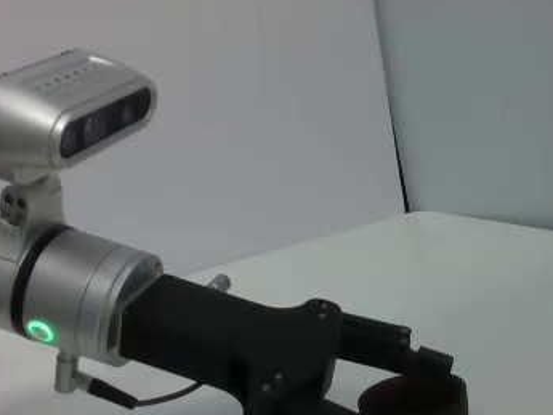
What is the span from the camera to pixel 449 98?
0.893m

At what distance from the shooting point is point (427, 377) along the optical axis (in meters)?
0.449

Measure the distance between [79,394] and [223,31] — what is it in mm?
384

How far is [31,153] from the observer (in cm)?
40.7

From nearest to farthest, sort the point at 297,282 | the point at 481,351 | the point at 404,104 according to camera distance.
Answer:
the point at 481,351
the point at 297,282
the point at 404,104

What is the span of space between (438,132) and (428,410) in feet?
1.724

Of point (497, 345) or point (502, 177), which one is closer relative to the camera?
point (497, 345)

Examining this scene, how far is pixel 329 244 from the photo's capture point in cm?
90.4

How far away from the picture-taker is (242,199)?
90.0 centimetres

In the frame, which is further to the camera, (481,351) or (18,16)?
(18,16)

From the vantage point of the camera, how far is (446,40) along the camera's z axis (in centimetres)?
87.5

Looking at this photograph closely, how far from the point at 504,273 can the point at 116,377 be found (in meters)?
0.284

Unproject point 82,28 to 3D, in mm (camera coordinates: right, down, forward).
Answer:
(-155, -144, 825)

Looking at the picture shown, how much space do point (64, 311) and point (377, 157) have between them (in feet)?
1.866

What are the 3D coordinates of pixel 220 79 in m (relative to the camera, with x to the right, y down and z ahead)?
(-0.049, -0.113, 0.882)

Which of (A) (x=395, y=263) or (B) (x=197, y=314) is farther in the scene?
(A) (x=395, y=263)

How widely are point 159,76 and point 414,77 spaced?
242 millimetres

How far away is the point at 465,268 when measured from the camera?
2.410ft

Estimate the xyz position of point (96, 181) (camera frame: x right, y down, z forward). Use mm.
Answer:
(-149, -21, 841)

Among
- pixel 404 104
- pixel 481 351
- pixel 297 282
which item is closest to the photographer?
pixel 481 351

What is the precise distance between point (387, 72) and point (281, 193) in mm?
164

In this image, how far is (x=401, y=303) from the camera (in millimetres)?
677

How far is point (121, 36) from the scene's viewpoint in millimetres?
839
